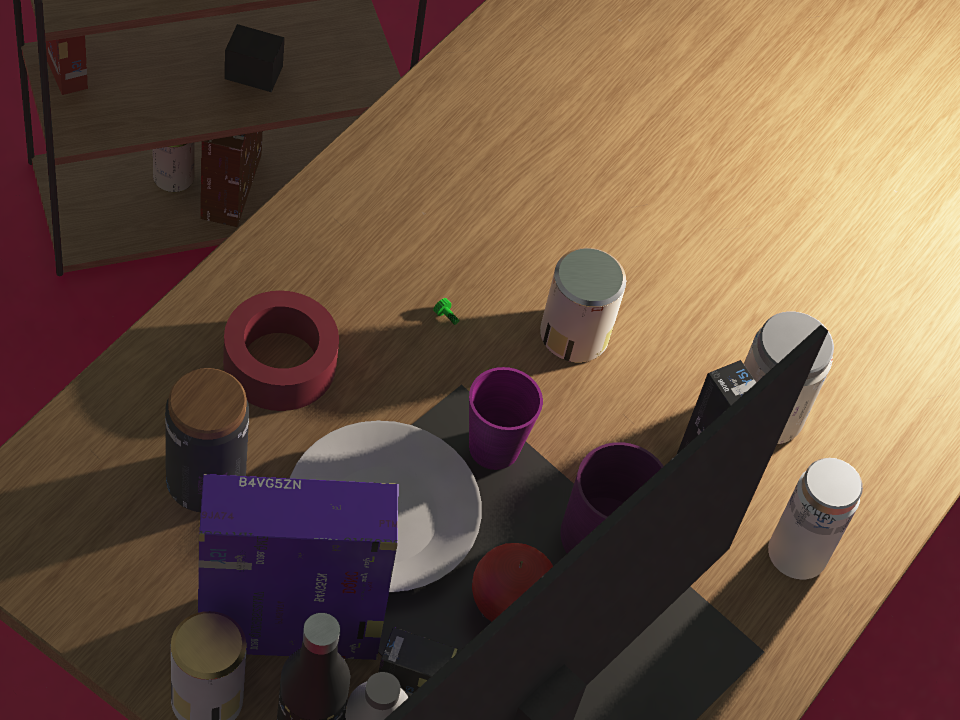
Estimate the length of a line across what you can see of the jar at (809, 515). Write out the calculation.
Actual size ≈ 5.8 cm
Edge pixels: (787, 504), (843, 532)
Size in the image = √((843 − 787)² + (532 − 504)²) = 63 px
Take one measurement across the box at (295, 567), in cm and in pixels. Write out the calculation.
Actual size ≈ 16.8 cm
Edge pixels: (199, 563), (392, 572)
Size in the image = √((392 − 199)² + (572 − 563)²) = 193 px
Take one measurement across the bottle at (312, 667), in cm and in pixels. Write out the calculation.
Actual size ≈ 5.7 cm
Edge pixels: (284, 664), (349, 671)
Size in the image = √((349 − 284)² + (671 − 664)²) = 65 px
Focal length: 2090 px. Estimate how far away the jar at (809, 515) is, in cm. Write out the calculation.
Distance from the camera = focal length × actual size / size in the image = 2090 × 5.8 / 63 = 192.4 cm
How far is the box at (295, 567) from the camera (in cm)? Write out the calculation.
Distance from the camera = focal length × actual size / size in the image = 2090 × 16.8 / 193 = 181.9 cm
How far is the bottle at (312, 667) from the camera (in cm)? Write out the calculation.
Distance from the camera = focal length × actual size / size in the image = 2090 × 5.7 / 65 = 183.3 cm
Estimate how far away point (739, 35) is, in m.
2.488
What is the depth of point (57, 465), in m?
2.056
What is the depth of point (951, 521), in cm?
321.8
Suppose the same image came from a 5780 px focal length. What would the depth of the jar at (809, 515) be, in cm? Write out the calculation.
Distance from the camera = focal length × actual size / size in the image = 5780 × 5.8 / 63 = 532.1 cm
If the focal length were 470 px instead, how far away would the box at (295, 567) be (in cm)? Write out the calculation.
Distance from the camera = focal length × actual size / size in the image = 470 × 16.8 / 193 = 40.9 cm
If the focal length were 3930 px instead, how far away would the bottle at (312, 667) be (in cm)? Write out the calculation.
Distance from the camera = focal length × actual size / size in the image = 3930 × 5.7 / 65 = 344.6 cm
